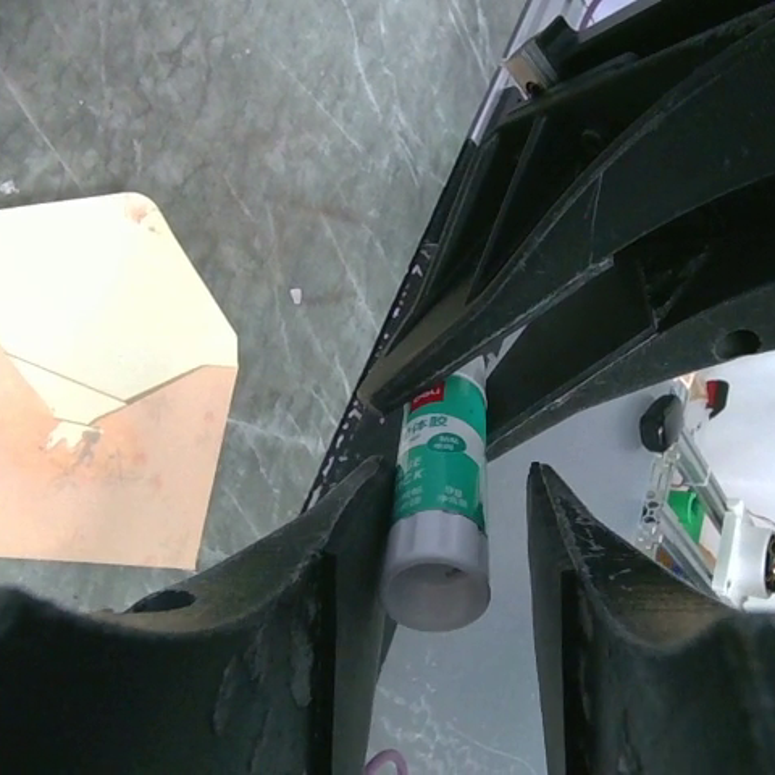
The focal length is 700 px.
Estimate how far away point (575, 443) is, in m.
0.73
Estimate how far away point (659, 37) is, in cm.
14.9
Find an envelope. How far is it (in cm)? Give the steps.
Pixel: (23, 444)
Edge pixels: (14, 556), (36, 205)
Apparent size = sqrt((36 - 14)^2 + (556 - 205)^2) = 352 px
Physical size: about 15.4 cm
Distance = focal length * physical size / apparent size = 700 * 15.4 / 352 = 30.6 cm
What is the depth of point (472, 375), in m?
0.17
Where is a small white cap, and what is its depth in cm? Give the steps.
Pixel: (438, 593)
Edge pixels: (435, 511), (435, 630)
Apparent size = 630 - 511 = 119 px
Physical size: about 2.2 cm
Distance = focal length * physical size / apparent size = 700 * 2.2 / 119 = 12.9 cm
